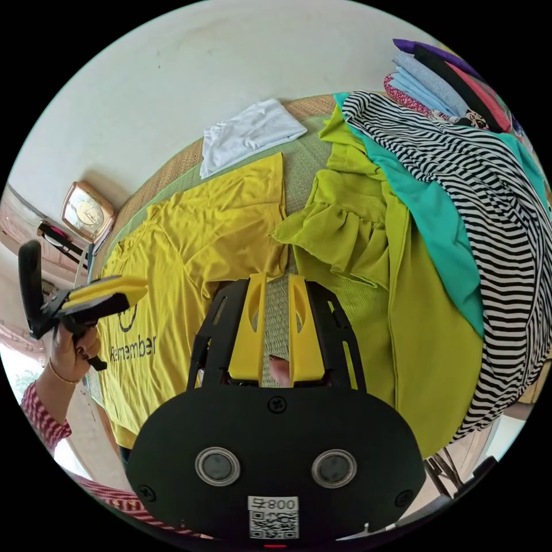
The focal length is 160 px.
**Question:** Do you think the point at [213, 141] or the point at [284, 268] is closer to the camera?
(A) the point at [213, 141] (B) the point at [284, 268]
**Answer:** B

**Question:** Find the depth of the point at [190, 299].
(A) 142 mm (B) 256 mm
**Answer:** B

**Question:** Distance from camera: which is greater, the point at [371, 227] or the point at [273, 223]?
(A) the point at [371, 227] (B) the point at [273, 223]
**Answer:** B

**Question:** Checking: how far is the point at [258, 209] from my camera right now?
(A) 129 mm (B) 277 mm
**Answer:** B

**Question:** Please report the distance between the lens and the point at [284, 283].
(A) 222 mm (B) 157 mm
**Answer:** A

